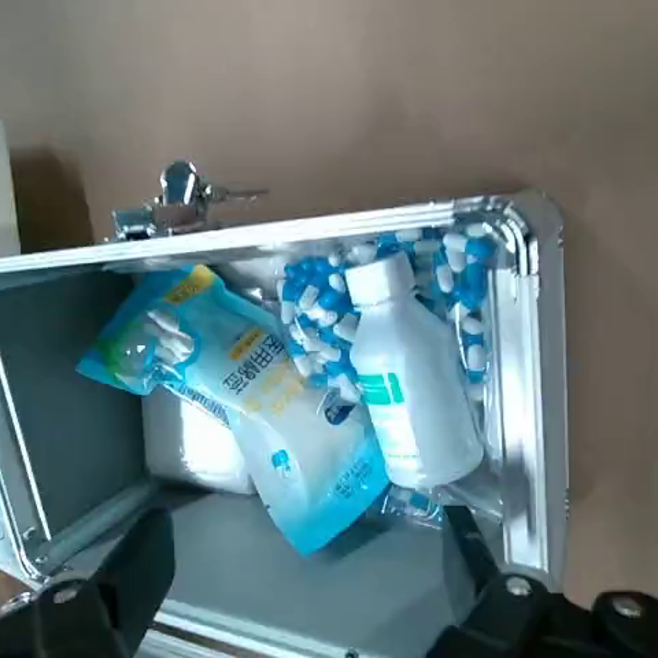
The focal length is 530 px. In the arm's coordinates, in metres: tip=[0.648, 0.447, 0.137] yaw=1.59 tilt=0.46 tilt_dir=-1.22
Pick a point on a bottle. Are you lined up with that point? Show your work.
Bottle: pixel (403, 352)
Spot straight below the gripper: (399, 417)
Gap right in the picture ≈ 0.000 m
Gap up in the picture ≈ 0.027 m
Picture right, in the arm's axes = (cos(yaw), sin(yaw)) = (cos(1.59), sin(1.59)) = (-0.019, 1.000)
Picture up, in the arm's axes = (-sin(yaw), cos(yaw)) = (-1.000, -0.019)
Move = gap right × picture right + gap up × picture up = 0.000 × (-0.019, 1.000) + 0.027 × (-1.000, -0.019) = (-0.027, -0.001) m
Goal = tip + move = (0.648, 0.447) + (-0.027, -0.001) = (0.621, 0.446) m
Length of the move = √((-0.027)² + (-0.001)²) = 0.027 m
Lined up (within 0.02 m)? 0.027 ≥ 0.02, so no
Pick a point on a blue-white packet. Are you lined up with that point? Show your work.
Blue-white packet: pixel (184, 335)
Spot straight below the gripper: (399, 417)
Gap right in the picture ≈ -0.114 m
Gap up in the picture ≈ 0.023 m
Picture right, in the arm's axes = (cos(yaw), sin(yaw)) = (cos(1.59), sin(1.59)) = (-0.019, 1.000)
Picture up, in the arm's axes = (-sin(yaw), cos(yaw)) = (-1.000, -0.019)
Move = gap right × picture right + gap up × picture up = -0.114 × (-0.019, 1.000) + 0.023 × (-1.000, -0.019) = (-0.021, -0.114) m
Goal = tip + move = (0.648, 0.447) + (-0.021, -0.114) = (0.627, 0.333) m
Length of the move = √((-0.021)² + (-0.114)²) = 0.116 m
Lined up (within 0.02 m)? 0.116 ≥ 0.02, so no
